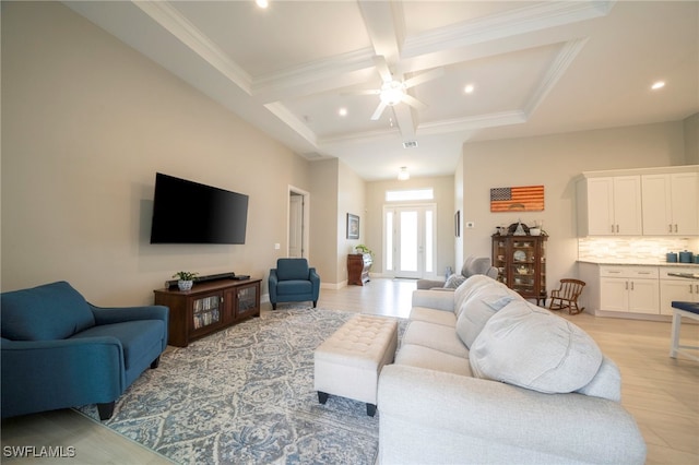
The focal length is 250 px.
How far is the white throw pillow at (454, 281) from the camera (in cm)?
329.3
